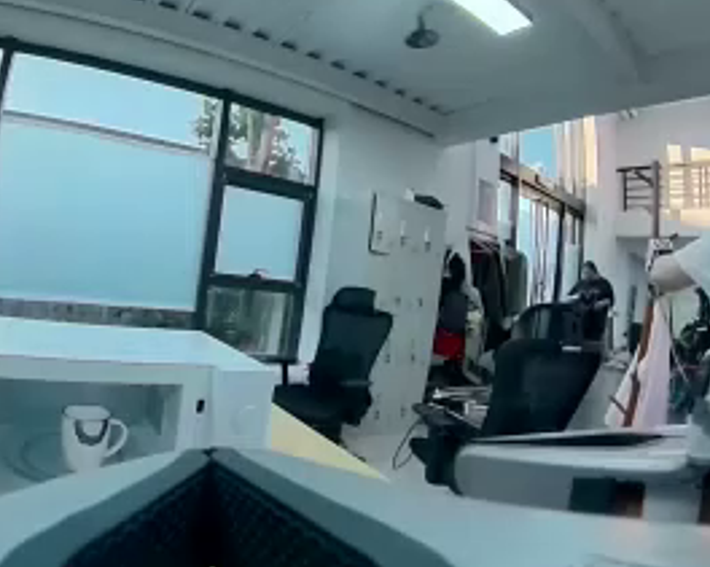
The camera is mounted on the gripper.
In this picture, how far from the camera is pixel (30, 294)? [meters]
around 2.02 m
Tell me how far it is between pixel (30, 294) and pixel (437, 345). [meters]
around 3.24 m
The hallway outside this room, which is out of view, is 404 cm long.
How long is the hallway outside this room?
404 cm
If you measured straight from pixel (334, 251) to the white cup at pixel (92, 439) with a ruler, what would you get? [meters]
around 2.68 m
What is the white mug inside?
An open white box-like appliance
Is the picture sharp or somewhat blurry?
Somewhat blurry
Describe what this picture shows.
A bright indoor workspace with large windows, black office chairs, lockers, a rack of clothes, a person in the background and a white mug in an open white box-like appliance.
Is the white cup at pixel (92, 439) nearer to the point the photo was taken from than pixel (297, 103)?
yes
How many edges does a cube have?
12 edges
